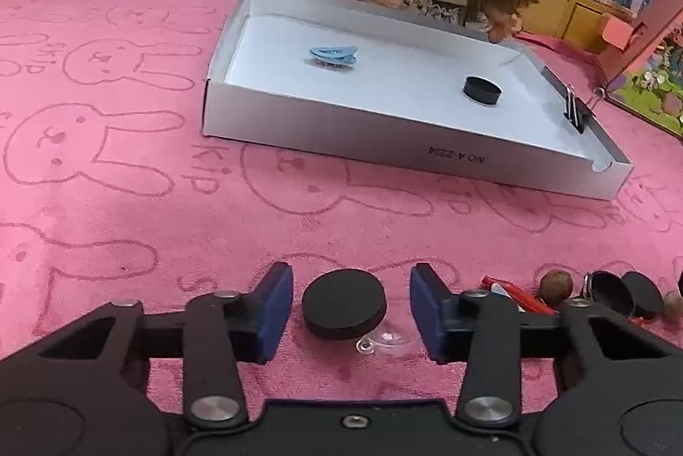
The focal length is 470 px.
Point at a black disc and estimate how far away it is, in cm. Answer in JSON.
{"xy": [344, 303], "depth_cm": 17.6}
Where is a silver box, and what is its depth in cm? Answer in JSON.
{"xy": [413, 81], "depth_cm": 39.6}
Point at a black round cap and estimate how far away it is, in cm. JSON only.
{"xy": [480, 89], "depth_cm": 39.6}
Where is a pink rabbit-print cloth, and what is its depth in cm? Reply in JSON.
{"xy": [39, 174], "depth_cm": 19.9}
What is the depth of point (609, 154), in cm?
33.2
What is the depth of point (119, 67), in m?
0.301
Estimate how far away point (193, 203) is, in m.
0.217
